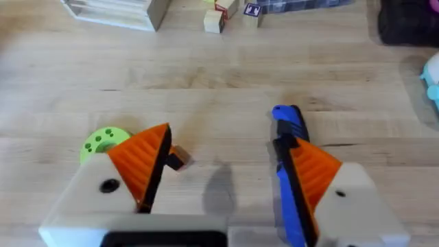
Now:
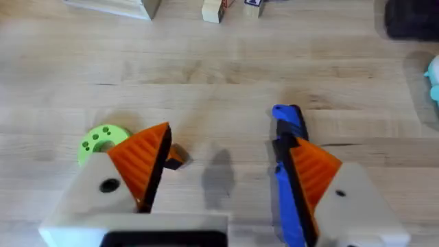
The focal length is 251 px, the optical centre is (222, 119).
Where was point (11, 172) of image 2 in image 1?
[12, 175]
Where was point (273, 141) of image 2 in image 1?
[273, 141]
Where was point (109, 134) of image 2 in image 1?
[111, 135]
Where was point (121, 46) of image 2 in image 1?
[127, 55]
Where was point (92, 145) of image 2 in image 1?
[95, 147]
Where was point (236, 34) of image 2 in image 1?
[237, 43]
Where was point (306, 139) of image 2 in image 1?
[307, 139]
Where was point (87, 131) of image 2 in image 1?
[90, 134]
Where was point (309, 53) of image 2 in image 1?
[306, 58]
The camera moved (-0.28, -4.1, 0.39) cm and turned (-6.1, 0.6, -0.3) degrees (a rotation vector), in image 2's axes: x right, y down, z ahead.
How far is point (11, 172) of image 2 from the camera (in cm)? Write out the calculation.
In image 1: (12, 175)
Lens distortion: small
Without the rotation = (12, 175) rotated by (6.1, -0.6, 0.3) degrees = (11, 147)
Shift in y = 147 - 172 = -25 px
Pixels from centre = 147 - 119 = 28 px
Depth = (focal length * move down - pixels from centre * move ahead) / shift = (251 * (-4.1) - 28 * 0.39) / (-25) = (-1029.1 - 10.92) / (-25) = -1040.02 / (-25) = 41.6 cm
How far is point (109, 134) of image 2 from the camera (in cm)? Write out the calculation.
In image 1: (111, 135)
Lens distortion: small
Without the rotation = (111, 135) rotated by (6.1, -0.6, 0.3) degrees = (108, 108)
Shift in y = 108 - 134 = -26 px
Pixels from centre = 108 - 119 = -11 px
Depth = (focal length * move down - pixels from centre * move ahead) / shift = (251 * (-4.1) - (-11) * 0.39) / (-26) = (-1029.1 - (-4.29)) / (-26) = -1024.81 / (-26) = 39.4 cm
